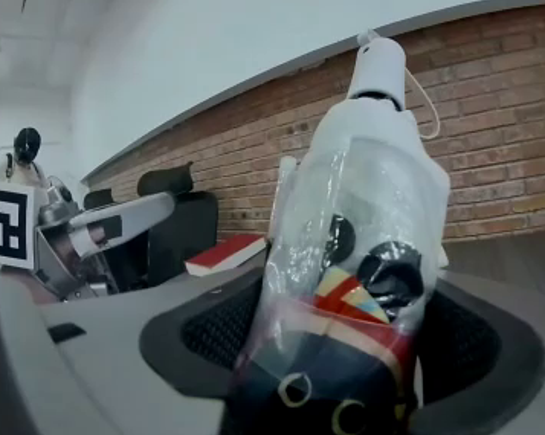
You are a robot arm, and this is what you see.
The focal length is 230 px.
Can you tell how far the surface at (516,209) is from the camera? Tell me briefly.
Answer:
Roughly 491 millimetres.
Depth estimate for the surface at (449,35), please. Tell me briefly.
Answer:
That's 433 millimetres.
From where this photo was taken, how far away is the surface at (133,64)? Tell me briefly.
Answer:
1486 millimetres from the camera.
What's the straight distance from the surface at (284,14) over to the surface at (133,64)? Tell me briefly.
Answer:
Roughly 1467 millimetres in a straight line.
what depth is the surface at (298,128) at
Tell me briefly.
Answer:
Somewhere near 916 millimetres.
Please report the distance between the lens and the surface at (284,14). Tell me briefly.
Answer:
It's roughly 643 millimetres from the lens.
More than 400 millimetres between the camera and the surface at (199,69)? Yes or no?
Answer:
yes
